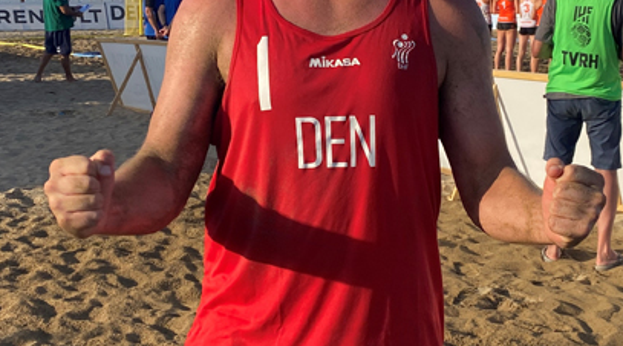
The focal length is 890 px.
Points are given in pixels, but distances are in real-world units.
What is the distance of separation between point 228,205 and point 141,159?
6.8 inches

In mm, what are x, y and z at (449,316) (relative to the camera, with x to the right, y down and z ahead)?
(704, 725, 4588)

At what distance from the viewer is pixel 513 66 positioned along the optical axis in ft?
54.0

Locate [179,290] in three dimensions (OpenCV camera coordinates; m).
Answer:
(-0.73, 0.64, 5.01)

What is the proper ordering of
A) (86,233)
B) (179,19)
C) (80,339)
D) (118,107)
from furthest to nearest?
(118,107) → (80,339) → (179,19) → (86,233)

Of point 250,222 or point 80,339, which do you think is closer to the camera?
point 250,222

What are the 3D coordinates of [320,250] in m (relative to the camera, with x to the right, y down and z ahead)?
(0.02, 0.13, 1.52)

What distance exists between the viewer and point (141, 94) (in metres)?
10.9

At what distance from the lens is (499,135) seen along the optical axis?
1.65m

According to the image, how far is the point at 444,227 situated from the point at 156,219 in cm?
499

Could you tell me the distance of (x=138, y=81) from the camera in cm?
1093

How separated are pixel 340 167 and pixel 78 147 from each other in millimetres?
7743

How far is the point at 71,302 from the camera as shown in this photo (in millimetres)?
4808

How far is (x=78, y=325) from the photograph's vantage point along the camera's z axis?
4.48 m

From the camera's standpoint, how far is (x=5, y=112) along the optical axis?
11034 mm

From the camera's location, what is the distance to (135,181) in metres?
1.50

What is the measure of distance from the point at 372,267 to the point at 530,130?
230 inches

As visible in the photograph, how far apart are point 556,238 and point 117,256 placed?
4477mm

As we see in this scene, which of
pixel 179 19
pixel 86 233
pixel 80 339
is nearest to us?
pixel 86 233

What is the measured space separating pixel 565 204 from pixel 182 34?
0.73 metres

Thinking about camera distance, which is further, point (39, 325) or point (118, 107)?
point (118, 107)

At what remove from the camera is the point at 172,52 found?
163 cm

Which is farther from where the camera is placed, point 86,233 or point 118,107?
point 118,107
